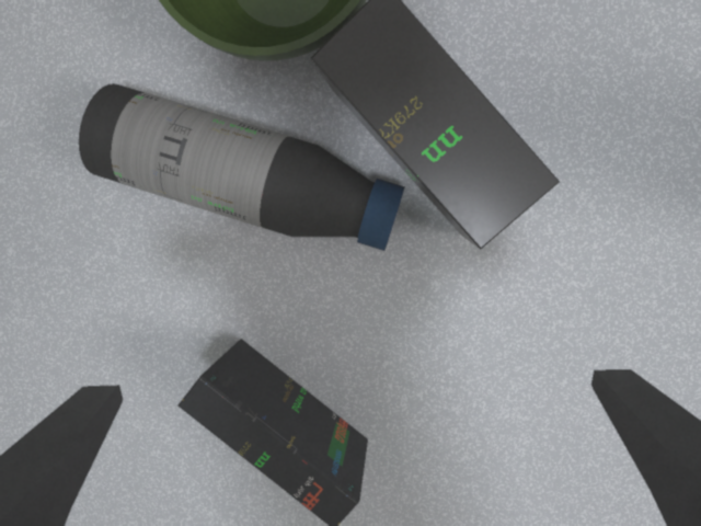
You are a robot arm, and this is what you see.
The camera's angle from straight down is 9°.
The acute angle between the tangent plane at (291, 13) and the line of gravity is 90°.
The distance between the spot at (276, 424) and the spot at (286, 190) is 3.9 in.
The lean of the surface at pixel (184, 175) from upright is 69°.
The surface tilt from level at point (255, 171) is 8°.
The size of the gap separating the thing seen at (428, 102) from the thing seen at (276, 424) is 4.3 in.
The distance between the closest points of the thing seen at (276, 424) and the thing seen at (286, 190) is 2.4 in.
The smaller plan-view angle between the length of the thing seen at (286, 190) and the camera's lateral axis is 17°.
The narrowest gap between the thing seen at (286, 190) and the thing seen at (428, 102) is 0.2 in.
